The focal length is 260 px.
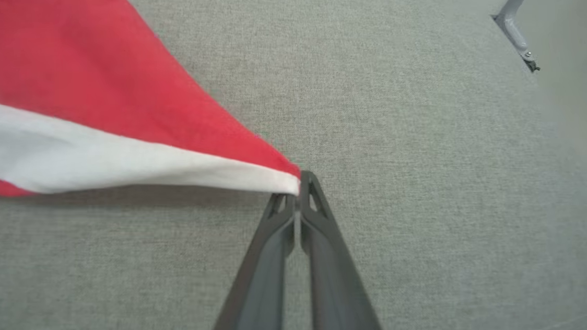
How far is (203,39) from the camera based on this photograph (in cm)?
16.0

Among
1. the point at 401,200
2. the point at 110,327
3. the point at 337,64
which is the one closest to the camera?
the point at 110,327

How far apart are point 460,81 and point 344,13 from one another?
93 mm

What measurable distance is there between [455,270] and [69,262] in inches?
6.90

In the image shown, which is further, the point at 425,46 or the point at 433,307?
the point at 425,46

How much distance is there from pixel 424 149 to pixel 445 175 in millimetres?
18

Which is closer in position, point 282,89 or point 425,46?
point 282,89

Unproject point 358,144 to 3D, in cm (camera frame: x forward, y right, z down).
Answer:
(13.9, 3.5, -1.1)

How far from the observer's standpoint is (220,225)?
11.7cm

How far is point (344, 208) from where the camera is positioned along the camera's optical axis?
12.6 centimetres

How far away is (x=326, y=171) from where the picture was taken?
13.1 centimetres

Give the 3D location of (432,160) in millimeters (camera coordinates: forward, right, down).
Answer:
(142, 77, -2)

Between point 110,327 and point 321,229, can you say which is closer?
point 321,229

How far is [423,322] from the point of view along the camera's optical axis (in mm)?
115

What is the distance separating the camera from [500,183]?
5.61 inches

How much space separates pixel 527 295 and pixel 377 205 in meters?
0.08

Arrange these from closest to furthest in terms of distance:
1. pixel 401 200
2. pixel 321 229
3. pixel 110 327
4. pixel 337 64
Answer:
pixel 321 229, pixel 110 327, pixel 401 200, pixel 337 64

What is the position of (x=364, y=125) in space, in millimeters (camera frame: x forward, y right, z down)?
(144, 40, -22)

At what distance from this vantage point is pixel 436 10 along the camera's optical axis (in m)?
0.20

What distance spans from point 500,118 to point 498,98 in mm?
16

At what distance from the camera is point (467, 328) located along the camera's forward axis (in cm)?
11.5

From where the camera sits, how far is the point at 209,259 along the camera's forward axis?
113 mm

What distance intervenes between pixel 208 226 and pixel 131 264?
3.6 cm
